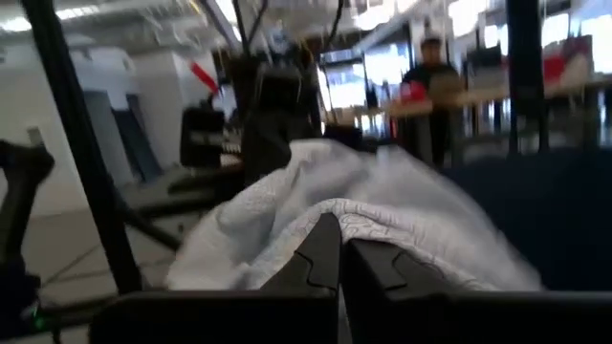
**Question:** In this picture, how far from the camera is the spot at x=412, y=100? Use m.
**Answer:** 2.246 metres

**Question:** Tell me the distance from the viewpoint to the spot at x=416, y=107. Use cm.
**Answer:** 214.3 centimetres

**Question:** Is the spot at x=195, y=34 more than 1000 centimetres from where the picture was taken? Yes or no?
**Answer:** No

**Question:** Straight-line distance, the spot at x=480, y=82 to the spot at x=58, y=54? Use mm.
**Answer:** 2683 millimetres

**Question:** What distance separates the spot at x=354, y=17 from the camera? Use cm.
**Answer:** 435.5 centimetres

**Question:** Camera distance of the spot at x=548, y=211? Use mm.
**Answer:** 388 millimetres

